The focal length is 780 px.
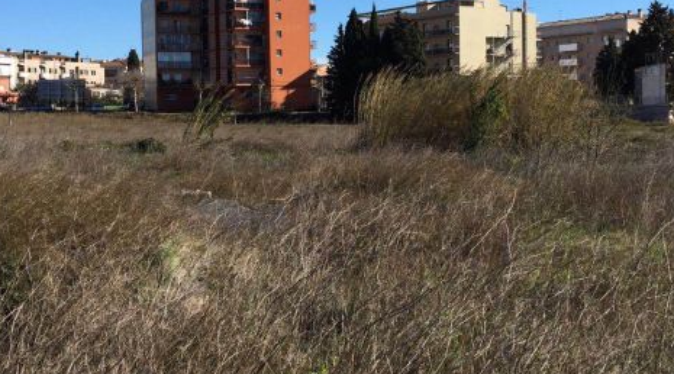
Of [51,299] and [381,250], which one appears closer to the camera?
[51,299]

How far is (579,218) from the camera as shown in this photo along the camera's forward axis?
23.3 ft

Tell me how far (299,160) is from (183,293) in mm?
10270

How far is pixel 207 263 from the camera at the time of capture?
4.15m

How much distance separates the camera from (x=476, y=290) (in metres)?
3.50

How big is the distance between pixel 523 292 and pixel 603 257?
1079 mm

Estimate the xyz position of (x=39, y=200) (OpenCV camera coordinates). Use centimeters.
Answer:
(-205, 9, 550)

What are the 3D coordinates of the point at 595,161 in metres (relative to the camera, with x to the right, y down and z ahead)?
(3.77, -0.37, 11.30)

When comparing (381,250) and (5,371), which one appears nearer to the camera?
(5,371)

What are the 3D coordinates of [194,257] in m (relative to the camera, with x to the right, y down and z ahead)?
(-0.80, 0.40, 4.50)

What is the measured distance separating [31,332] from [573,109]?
607 inches

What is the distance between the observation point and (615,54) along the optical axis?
229 ft

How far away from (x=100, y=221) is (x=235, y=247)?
4.41 feet

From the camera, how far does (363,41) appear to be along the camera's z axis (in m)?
65.4

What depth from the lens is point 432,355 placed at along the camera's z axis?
2.99 metres

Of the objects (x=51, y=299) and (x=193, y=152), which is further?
(x=193, y=152)

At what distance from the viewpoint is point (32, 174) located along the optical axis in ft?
22.5

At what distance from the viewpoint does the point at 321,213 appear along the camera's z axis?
15.8 ft

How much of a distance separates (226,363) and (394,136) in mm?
14696

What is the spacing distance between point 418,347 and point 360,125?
16.0 m

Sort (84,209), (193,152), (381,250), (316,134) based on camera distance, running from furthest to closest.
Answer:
(316,134), (193,152), (84,209), (381,250)

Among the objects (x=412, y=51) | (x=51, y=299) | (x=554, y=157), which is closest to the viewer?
(x=51, y=299)

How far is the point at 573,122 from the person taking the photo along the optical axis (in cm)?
1693
